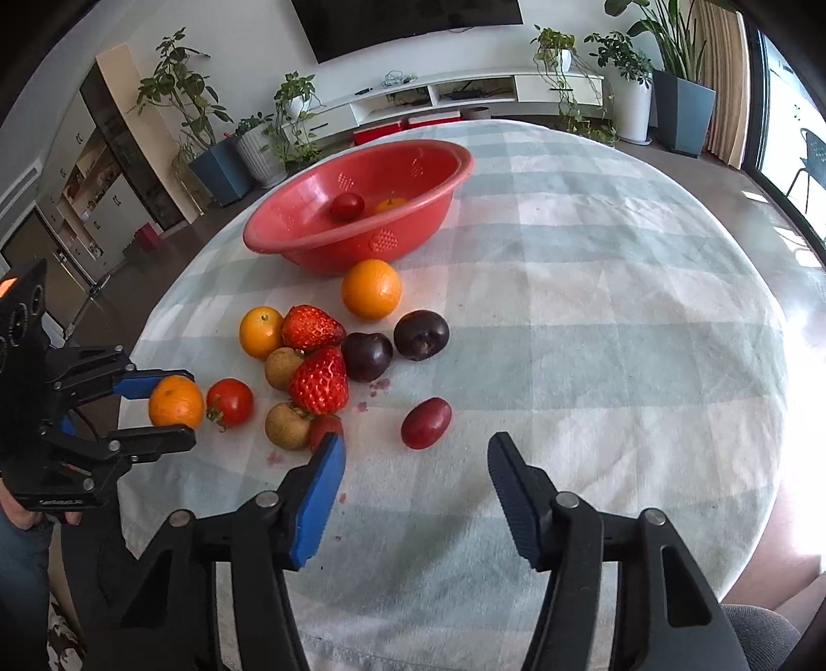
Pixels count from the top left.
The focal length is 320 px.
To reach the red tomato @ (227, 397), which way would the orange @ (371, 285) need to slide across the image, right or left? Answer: Left
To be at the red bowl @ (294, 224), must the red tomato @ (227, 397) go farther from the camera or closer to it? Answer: Farther
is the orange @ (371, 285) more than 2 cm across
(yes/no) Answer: Yes
